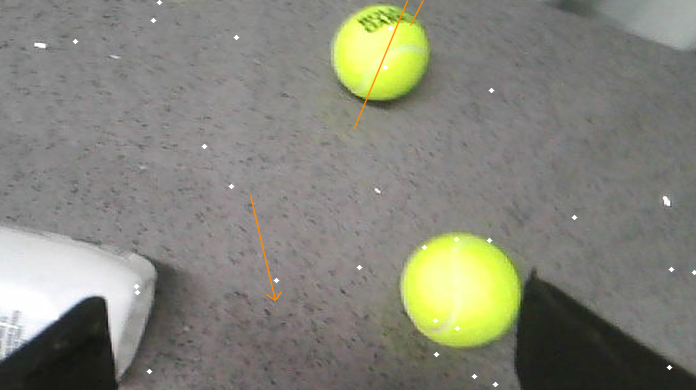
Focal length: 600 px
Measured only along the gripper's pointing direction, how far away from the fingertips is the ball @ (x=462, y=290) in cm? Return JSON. {"value_cm": 19.2}
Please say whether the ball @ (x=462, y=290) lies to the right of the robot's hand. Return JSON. {"value": true}
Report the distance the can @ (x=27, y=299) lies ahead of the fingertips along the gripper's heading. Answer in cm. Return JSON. {"value_cm": 14.9}
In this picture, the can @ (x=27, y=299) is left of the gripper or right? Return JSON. {"value": "left"}
